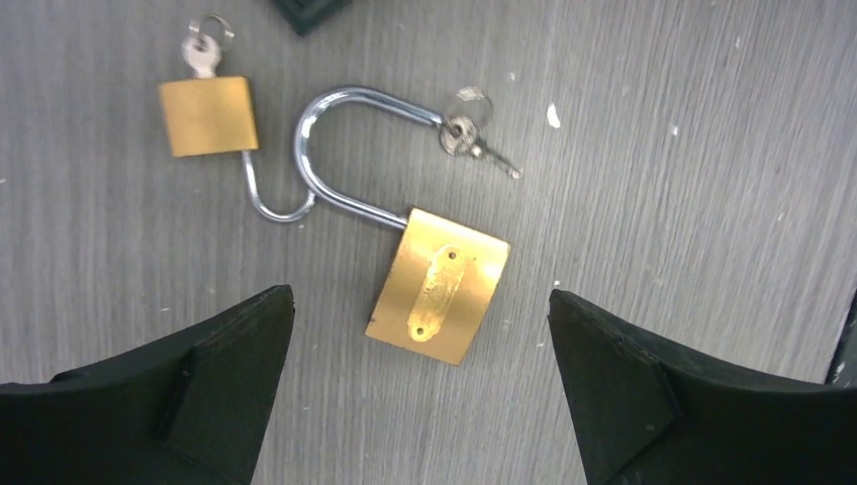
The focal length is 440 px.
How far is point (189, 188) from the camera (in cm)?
20.2
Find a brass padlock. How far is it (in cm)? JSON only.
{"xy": [206, 103], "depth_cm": 18.3}
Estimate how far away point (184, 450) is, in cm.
8.3
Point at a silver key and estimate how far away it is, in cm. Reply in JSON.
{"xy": [200, 50], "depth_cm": 18.7}
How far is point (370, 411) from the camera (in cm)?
23.2
